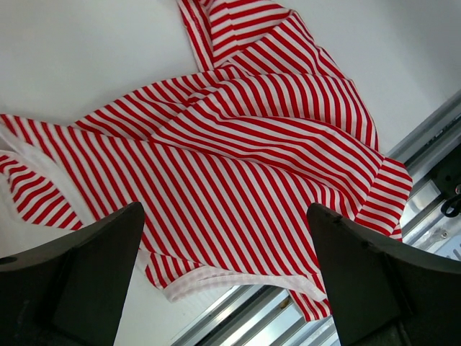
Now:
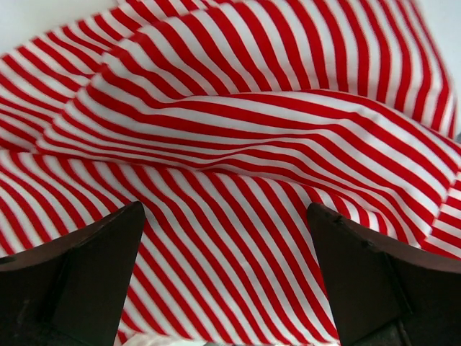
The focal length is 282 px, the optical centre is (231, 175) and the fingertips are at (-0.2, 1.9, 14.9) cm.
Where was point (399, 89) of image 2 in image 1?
[346, 121]
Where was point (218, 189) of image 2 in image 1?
[250, 172]
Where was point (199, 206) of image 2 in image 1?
[238, 181]
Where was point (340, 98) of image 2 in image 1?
[316, 122]
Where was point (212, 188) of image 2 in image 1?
[247, 171]
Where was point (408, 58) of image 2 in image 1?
[349, 106]
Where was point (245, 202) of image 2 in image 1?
[265, 180]
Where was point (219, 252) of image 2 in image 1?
[248, 210]
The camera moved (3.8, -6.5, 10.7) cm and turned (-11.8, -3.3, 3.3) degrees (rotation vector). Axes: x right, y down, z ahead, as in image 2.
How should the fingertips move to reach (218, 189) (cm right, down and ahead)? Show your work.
Match in image 1: (250, 172)
Lens distortion: small
With the camera's turn undone = (250, 172) rotated by (11.8, 3.3, -3.3) degrees = (265, 111)
Parallax in y = 111 − 189 = -78 px
Pixels from centre = 111 − 175 = -64 px
Depth = (focal length × move down − pixels from centre × move ahead) / parallax = (282 × (-6.5) − (-64) × 10.7) / (-78) = (-1833 − (-684.8)) / (-78) = -1148.2 / (-78) = 14.7 cm
Right of the camera = (x − centre x) × depth / focal length = (218 − 231) × 14.7 / 282 = -0.7 cm
Down from the camera = (y − centre y) × depth / focal length = (189 − 175) × 14.7 / 282 = 0.7 cm
From the fingertips = (right, down, depth) − fingertips = (-0.7, 0.7, 14.7) − (-0.2, 1.9, 14.9) = (-0.5, -1.2, -0.2) cm
Is that point where the fingertips would close? maybe
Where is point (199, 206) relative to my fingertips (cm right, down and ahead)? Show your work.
Match in image 1: (238, 181)
Lens distortion: small
With the camera's turn undone = (238, 181) rotated by (11.8, 3.3, -3.3) degrees = (253, 121)
Parallax in y = 121 − 206 = -85 px
Pixels from centre = 121 − 175 = -54 px
Depth = (focal length × move down − pixels from centre × move ahead) / parallax = (282 × (-6.5) − (-54) × 10.7) / (-85) = (-1833 − (-577.8)) / (-85) = -1255.2 / (-85) = 14.8 cm
Right of the camera = (x − centre x) × depth / focal length = (199 − 231) × 14.8 / 282 = -1.7 cm
Down from the camera = (y − centre y) × depth / focal length = (206 − 175) × 14.8 / 282 = 1.6 cm
From the fingertips = (right, down, depth) − fingertips = (-1.7, 1.6, 14.8) − (-0.2, 1.9, 14.9) = (-1.5, -0.3, -0.1) cm
Is that point where the fingertips would close? yes
